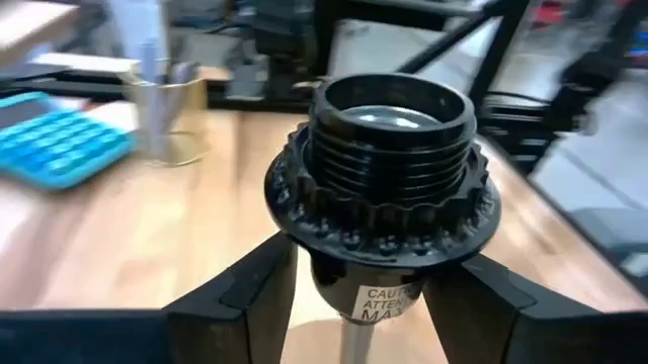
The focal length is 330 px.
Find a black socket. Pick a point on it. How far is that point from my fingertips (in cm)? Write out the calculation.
Where the fingertips would meet: pixel (357, 242), depth ≈ 11.0 cm
Black socket: pixel (390, 152), depth ≈ 6.6 cm
Ahead = object depth - fingertip depth = 6.6 - 11.0 = -4.4 cm
Right of the fingertips ≈ 0.3 cm
Down from the fingertips ≈ -2.6 cm
Total distance = sqrt(ahead^2 + right^2 + down^2) = sqrt((-4.4)^2 + 0.3^2 + (-2.6)^2) = 5.1 cm
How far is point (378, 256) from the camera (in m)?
0.068
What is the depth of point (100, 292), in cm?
25.8
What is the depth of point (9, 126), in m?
0.354
